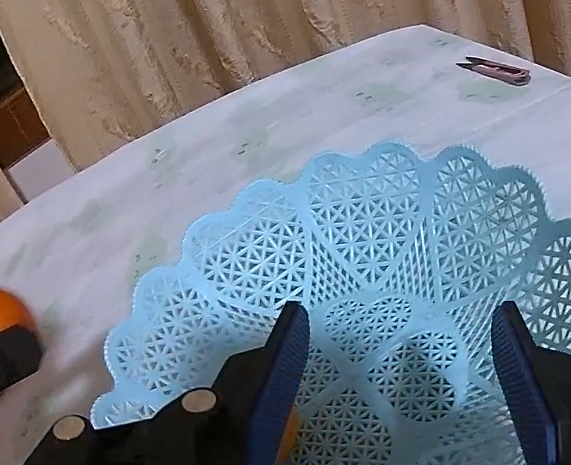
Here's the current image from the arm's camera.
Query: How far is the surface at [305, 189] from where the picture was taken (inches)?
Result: 10.2 in from the camera.
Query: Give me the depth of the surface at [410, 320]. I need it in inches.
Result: The depth is 8.4 in.
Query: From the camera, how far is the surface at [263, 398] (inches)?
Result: That's 3.5 in.
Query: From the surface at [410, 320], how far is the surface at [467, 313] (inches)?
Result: Somewhere around 1.1 in.
